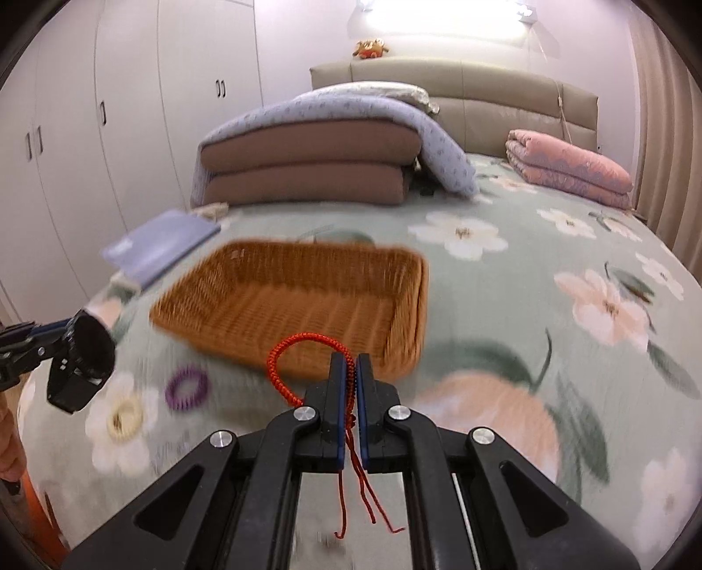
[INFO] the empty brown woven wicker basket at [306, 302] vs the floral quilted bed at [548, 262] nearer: empty brown woven wicker basket
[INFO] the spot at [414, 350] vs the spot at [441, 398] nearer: spot at [414, 350]
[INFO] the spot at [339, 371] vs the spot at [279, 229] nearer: spot at [339, 371]
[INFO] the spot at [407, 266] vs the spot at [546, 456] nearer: spot at [546, 456]
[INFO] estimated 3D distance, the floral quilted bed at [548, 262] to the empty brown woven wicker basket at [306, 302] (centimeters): 42
